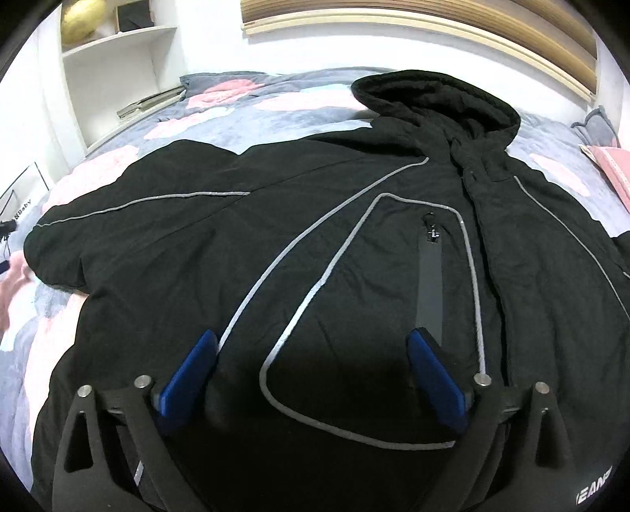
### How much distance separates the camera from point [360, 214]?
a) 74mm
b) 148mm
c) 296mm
b

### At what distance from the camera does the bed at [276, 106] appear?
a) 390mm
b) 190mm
a

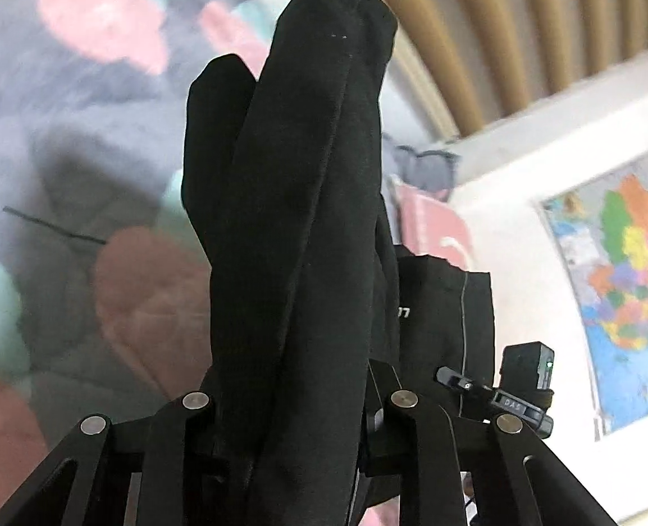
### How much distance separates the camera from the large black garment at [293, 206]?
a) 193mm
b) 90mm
b

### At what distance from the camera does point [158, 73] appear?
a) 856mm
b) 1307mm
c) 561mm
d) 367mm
d

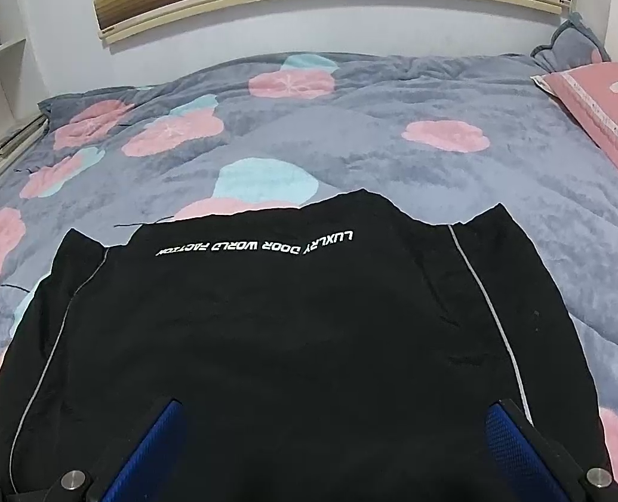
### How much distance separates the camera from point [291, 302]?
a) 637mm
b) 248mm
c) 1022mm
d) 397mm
b

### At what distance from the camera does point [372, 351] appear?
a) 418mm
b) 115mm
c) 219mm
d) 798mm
c

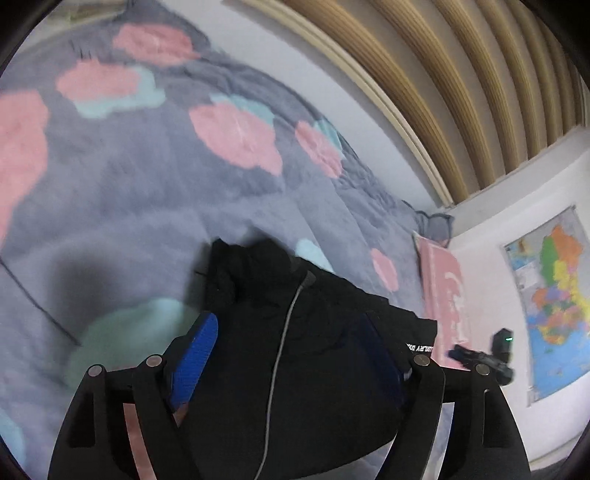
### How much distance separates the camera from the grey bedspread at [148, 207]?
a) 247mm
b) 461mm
a

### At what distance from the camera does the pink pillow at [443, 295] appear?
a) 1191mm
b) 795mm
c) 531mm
b

